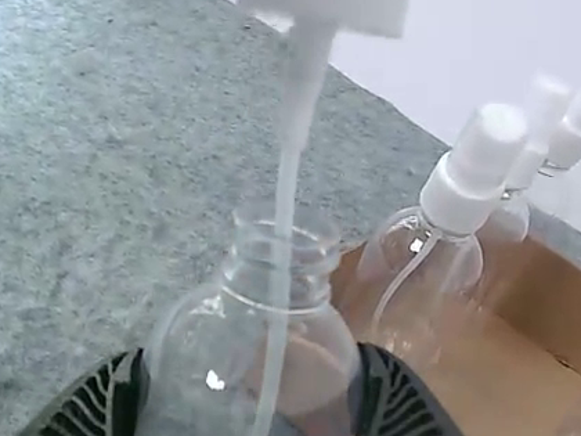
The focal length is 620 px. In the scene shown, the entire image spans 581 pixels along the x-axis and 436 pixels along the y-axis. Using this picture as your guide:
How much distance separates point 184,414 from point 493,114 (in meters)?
0.119

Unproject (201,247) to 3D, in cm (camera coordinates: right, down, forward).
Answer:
(-4.5, 1.5, 31.1)

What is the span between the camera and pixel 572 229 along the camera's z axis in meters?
0.450

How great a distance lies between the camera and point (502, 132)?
7.12 inches

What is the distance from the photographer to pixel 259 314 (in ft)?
0.408

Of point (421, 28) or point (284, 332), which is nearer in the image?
point (284, 332)

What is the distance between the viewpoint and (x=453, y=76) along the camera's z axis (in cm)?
48.4

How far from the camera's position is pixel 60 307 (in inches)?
10.15

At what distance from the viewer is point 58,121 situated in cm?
35.8

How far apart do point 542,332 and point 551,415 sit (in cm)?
4.7

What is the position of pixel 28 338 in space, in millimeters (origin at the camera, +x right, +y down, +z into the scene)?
(-104, 48, 243)

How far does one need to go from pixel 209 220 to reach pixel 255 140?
0.095 meters

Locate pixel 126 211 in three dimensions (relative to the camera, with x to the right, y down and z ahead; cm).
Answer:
(-8.4, -0.4, 31.5)

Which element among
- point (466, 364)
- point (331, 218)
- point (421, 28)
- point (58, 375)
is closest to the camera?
point (58, 375)

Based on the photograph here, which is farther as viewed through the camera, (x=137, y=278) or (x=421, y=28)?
(x=421, y=28)

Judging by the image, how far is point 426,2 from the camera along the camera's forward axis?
18.95 inches

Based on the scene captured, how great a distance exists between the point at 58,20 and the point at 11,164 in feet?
0.592

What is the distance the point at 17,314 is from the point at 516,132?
7.82 inches

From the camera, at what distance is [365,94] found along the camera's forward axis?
1.697 feet

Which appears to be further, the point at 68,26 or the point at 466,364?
the point at 68,26

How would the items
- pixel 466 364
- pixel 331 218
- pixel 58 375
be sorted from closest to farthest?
pixel 58 375
pixel 466 364
pixel 331 218

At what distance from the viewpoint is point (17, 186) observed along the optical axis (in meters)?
0.307
